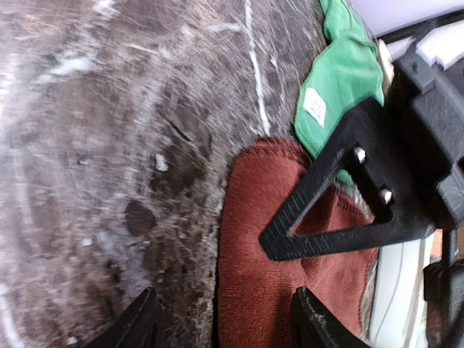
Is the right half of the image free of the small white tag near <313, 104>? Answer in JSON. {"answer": "no"}
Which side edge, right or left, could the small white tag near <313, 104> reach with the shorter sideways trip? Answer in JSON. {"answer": "right"}
